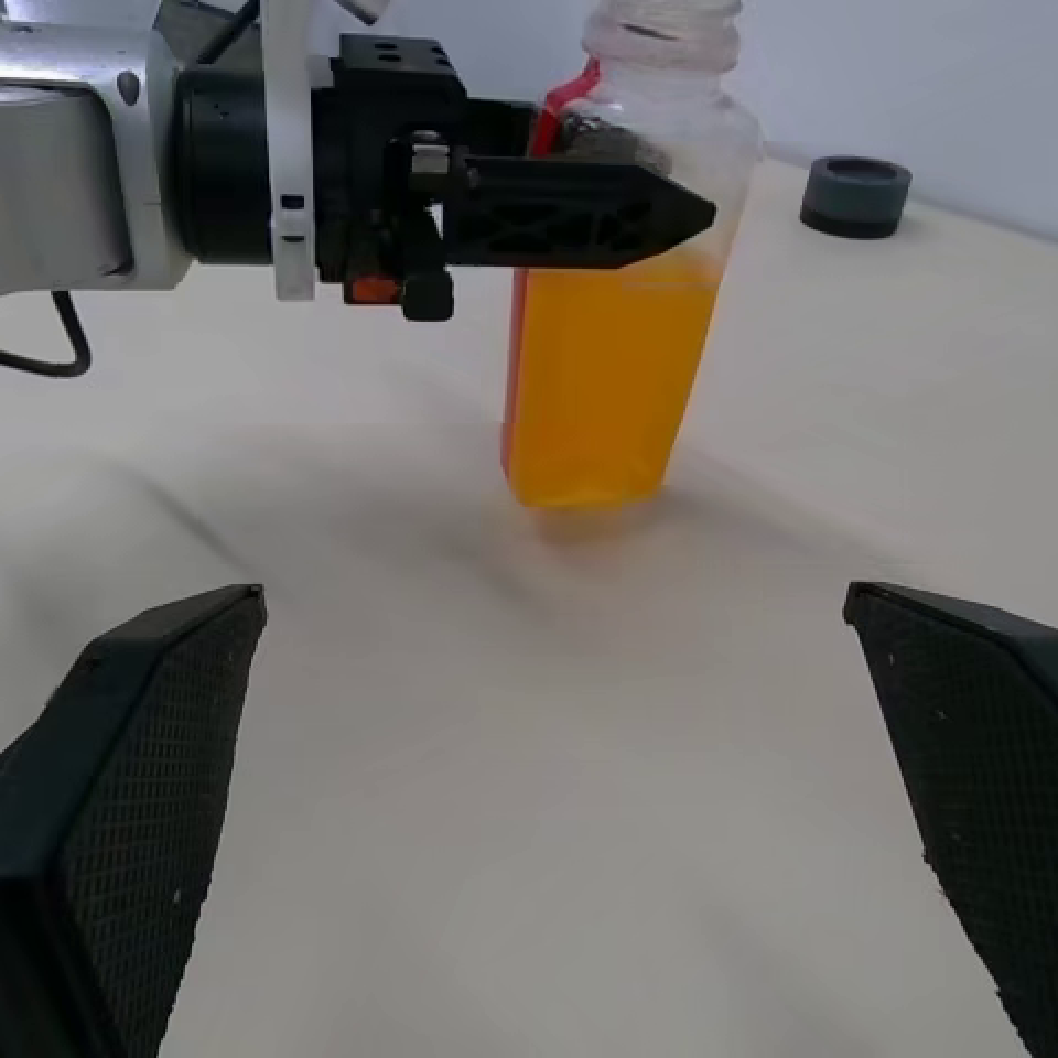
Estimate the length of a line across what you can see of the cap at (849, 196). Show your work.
Actual span ≈ 5.8 cm
Edges: (808, 188), (901, 207)
Apparent span = √((901 - 808)² + (207 - 188)²) = 95 px
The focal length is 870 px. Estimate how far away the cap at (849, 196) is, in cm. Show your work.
Depth = focal length × actual span / apparent span = 870 × 5.8 / 95 = 53.1 cm
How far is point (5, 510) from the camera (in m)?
0.311
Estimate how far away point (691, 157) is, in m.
0.230
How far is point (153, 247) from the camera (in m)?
0.215
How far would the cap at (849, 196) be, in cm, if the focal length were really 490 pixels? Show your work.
Depth = focal length × actual span / apparent span = 490 × 5.8 / 95 = 29.9 cm
